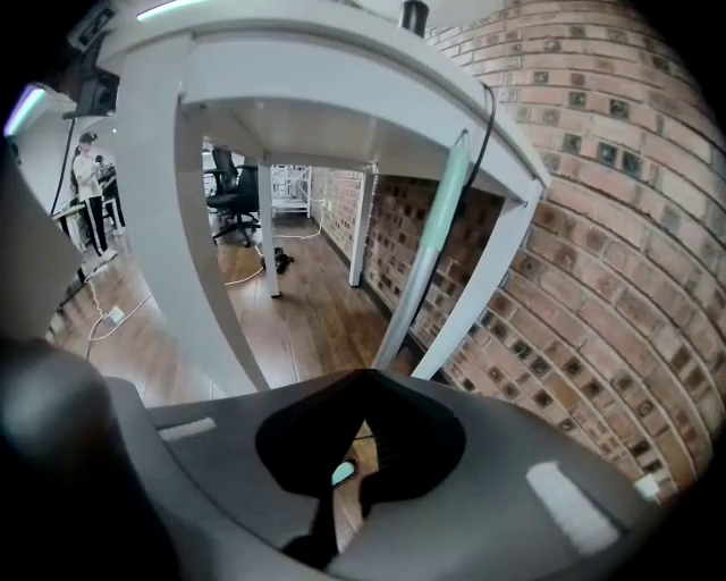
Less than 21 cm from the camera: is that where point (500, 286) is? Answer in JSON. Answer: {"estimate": false}
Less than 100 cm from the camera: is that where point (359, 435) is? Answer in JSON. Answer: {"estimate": true}
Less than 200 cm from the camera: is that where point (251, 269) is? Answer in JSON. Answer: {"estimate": true}
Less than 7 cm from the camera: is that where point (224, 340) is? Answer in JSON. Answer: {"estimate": false}
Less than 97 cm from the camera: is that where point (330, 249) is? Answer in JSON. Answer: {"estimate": false}
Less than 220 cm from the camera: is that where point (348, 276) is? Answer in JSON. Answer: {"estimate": true}
